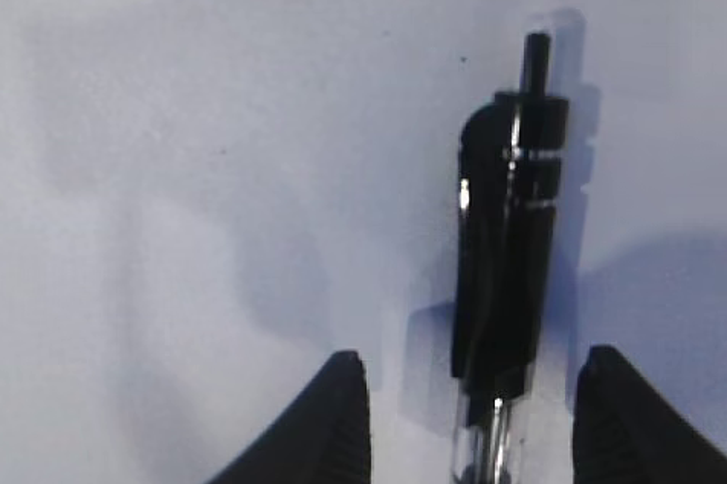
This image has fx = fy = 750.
In the wrist camera image, the vertical offset of the pen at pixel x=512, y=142 from the gripper's pointing line is 0.04 metres up.
